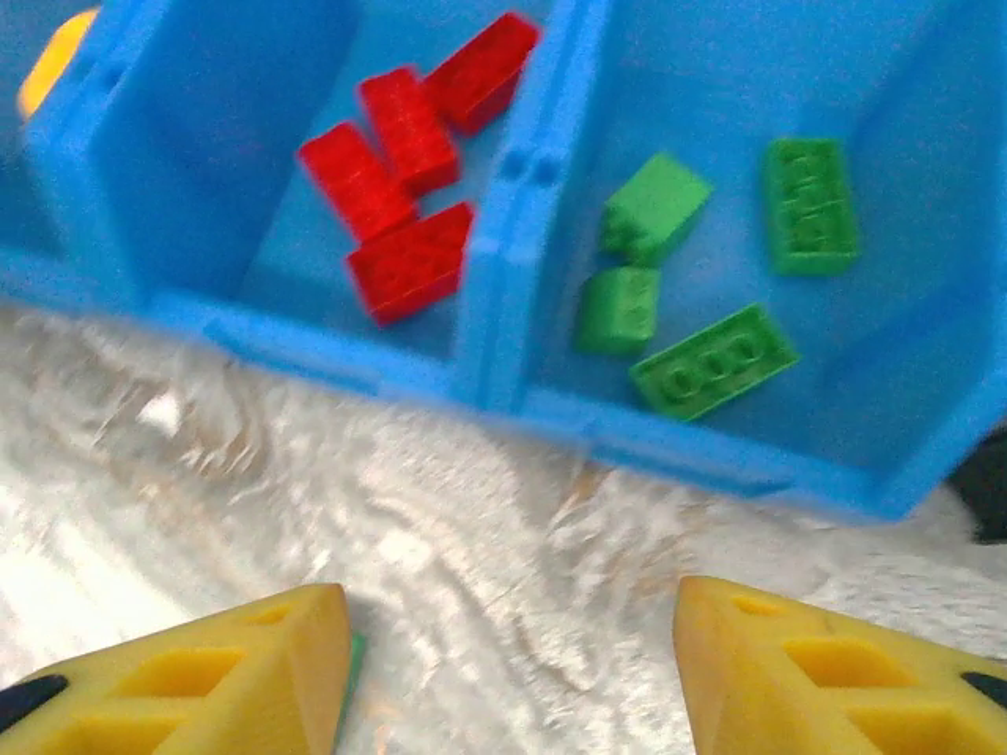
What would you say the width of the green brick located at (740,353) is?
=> I'd put it at 3.2 cm.
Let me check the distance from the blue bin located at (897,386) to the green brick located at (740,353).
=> Estimated: 6.4 cm.
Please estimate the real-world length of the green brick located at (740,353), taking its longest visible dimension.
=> around 6.5 cm
